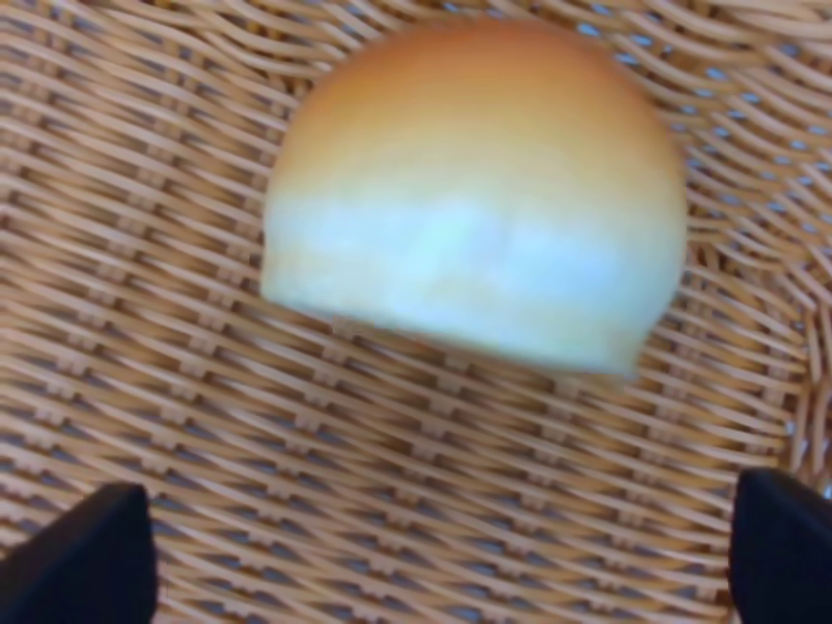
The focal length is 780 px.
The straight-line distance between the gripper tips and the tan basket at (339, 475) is 5cm.
